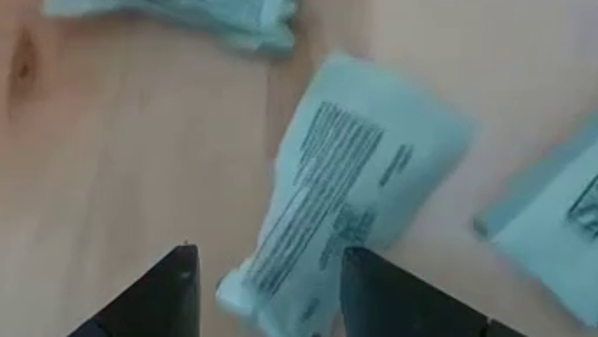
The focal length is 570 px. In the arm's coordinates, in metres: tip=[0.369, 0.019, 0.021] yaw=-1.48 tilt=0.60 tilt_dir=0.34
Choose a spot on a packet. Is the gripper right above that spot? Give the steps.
Packet: pixel (377, 139)
Spot straight below the gripper: (275, 273)
Error right in the image ≈ 0.023 m
Error up in the image ≈ 0.027 m
Image right, in the arm's axes = (cos(yaw), sin(yaw)) = (cos(-1.48), sin(-1.48)) = (0.091, -0.996)
Image up, in the arm's axes = (-sin(yaw), cos(yaw)) = (0.996, 0.091)
Move = error right * image right + error up * image up = 0.023 * (0.091, -0.996) + 0.027 * (0.996, 0.091) = (0.029, -0.020) m
Goal = tip + move = (0.369, 0.019) + (0.029, -0.020) = (0.398, -0.001) m
Distance to move = sqrt(0.029^2 + (-0.020)^2) = 0.035 m
Lined up (within 0.02 m)? 0.035 >= 0.02, so no
